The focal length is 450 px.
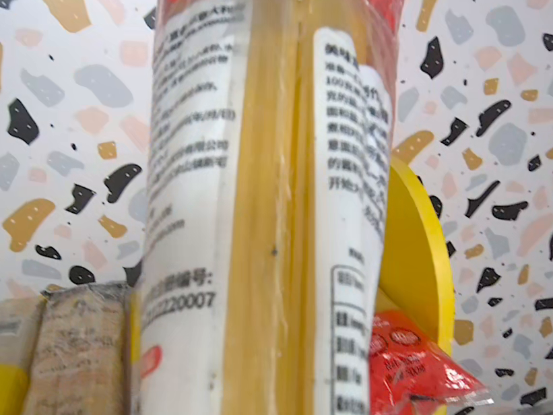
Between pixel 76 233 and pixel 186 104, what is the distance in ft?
1.730

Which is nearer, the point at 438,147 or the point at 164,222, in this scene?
the point at 164,222

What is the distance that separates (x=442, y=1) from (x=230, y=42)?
1.858 feet

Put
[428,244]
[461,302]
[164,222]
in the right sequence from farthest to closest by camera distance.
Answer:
[461,302]
[428,244]
[164,222]

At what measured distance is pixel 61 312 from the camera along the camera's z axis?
1.358 feet

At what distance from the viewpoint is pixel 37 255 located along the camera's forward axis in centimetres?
56.1

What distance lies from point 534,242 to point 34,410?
0.727m

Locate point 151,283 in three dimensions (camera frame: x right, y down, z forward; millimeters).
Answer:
(-23, 13, 81)

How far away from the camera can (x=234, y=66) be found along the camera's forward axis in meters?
0.099

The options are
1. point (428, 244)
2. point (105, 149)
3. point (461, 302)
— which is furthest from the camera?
point (461, 302)

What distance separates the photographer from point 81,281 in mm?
584

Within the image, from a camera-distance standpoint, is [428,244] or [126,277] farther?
[126,277]

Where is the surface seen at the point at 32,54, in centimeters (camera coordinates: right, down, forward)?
(-25.8, -14.5, 50.7)

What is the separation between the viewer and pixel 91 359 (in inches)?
13.45

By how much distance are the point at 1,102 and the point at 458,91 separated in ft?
1.794

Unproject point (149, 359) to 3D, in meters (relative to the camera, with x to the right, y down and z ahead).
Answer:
(-0.021, 0.023, 0.070)

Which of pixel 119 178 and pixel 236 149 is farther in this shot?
pixel 119 178

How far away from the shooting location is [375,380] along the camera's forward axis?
286mm

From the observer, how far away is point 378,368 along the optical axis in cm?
28.9

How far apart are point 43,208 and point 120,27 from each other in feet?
0.699

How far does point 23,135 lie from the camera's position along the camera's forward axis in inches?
20.63

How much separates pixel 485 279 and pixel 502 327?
0.106 metres

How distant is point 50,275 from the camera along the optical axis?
57.2 centimetres
